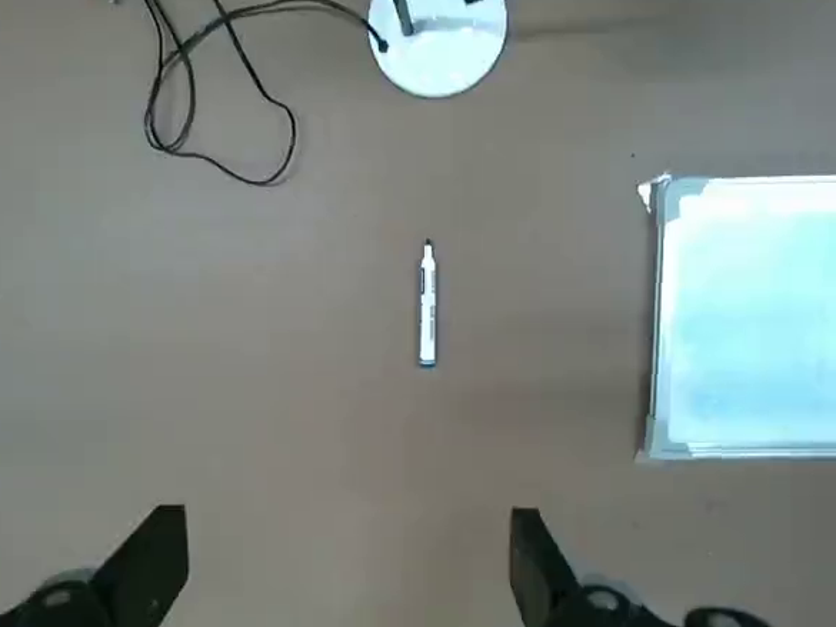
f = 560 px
### How far does the marker at (426,304) sit to either side of the jaws?
a. right 4.9 cm
b. left 4.9 cm
a.

### To have my jaws aim straight at the marker at (426,304), which way in my camera view: up or down?
a. down
b. up
b.

